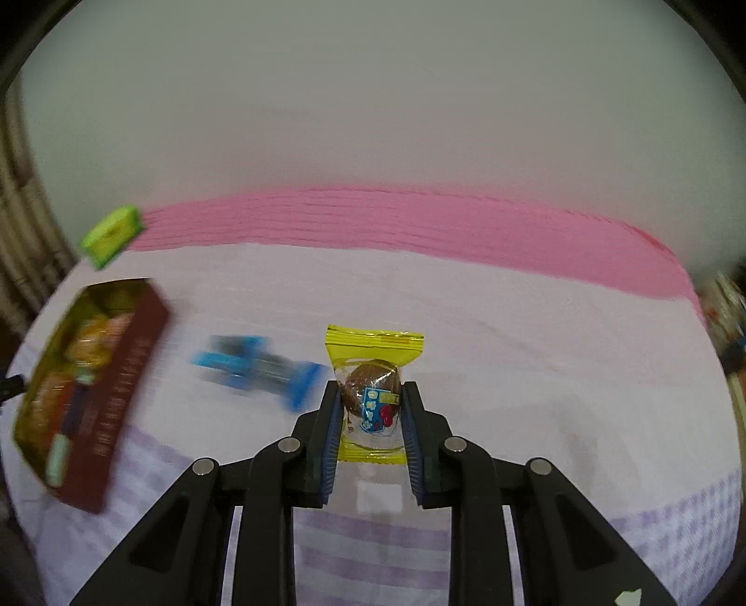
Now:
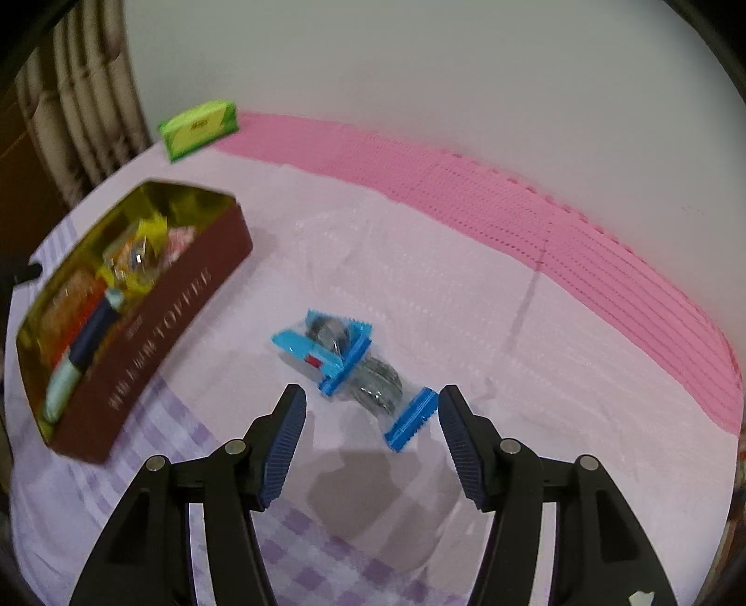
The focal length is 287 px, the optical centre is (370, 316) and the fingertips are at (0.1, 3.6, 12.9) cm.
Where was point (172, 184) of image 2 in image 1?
[106, 285]
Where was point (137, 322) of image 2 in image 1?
[104, 388]
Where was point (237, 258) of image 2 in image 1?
[163, 323]
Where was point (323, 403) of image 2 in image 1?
[243, 400]
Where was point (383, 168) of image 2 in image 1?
[257, 221]
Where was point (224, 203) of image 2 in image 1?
[148, 286]
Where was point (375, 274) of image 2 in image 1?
[263, 301]
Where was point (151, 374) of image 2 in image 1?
[121, 424]
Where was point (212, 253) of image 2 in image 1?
[144, 325]
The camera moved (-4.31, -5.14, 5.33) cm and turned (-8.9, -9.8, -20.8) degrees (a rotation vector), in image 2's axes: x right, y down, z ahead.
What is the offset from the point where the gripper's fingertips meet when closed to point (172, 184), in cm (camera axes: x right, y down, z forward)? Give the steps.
Match in image 1: (106, 285)
Lens distortion: too large to triangulate
Depth by eye ≈ 20.8 cm
Right of the camera ≈ -19.2 cm
Down from the camera ≈ -12.8 cm
From the fingertips = (right, down, depth) - fingertips = (-19.2, -12.8, 20.8) - (0.1, 3.6, 12.9) = (-19.3, -16.4, 7.9) cm
Is that point where the fingertips would close? no
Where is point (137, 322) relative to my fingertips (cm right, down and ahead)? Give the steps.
Match in image 1: (104, 388)
Lens distortion: too large to triangulate
Depth by eye ≈ 13.6 cm
Right of the camera ≈ -14.6 cm
Down from the camera ≈ 0.4 cm
From the fingertips = (right, down, depth) - fingertips = (-14.6, 0.4, 13.6) - (0.1, 3.6, 12.9) = (-14.7, -3.2, 0.7) cm
Is that point where the fingertips would close? no
